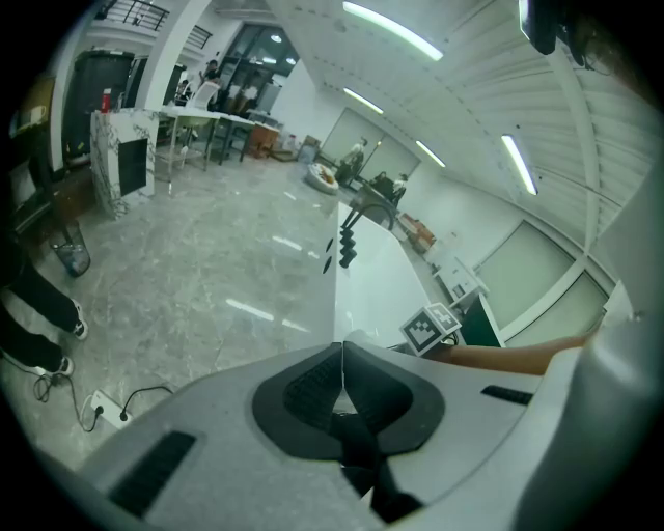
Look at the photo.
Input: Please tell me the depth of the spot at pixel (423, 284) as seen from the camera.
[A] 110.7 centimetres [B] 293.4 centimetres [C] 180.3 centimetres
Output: [B]
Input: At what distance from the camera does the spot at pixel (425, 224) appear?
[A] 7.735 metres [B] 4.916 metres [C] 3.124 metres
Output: [B]
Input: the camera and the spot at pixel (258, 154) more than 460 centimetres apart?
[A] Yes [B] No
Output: [B]
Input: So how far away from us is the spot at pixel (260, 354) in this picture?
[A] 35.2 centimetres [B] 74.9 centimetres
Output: [B]
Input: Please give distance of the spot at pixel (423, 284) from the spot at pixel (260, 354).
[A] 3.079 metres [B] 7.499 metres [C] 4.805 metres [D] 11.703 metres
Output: [A]
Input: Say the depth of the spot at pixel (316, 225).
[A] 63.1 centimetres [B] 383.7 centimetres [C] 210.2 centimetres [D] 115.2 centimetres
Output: [C]
